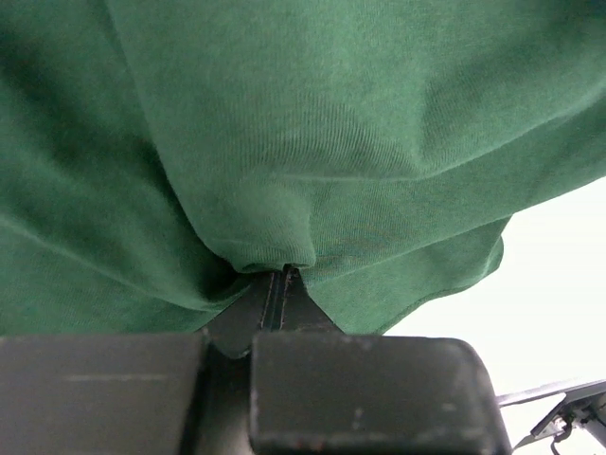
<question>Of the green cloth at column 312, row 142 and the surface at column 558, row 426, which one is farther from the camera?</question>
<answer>The surface at column 558, row 426</answer>
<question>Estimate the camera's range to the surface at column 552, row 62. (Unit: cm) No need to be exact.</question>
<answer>About 13 centimetres</answer>
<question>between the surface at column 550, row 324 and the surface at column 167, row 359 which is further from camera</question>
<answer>The surface at column 550, row 324</answer>
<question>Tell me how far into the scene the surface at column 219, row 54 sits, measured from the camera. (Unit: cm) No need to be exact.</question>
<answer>About 10 centimetres</answer>
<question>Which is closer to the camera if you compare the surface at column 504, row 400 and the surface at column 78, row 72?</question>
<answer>The surface at column 78, row 72</answer>
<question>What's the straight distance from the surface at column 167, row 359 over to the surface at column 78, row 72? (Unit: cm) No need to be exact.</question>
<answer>About 9 centimetres</answer>
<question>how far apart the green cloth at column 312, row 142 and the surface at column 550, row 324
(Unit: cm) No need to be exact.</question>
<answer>About 29 centimetres</answer>
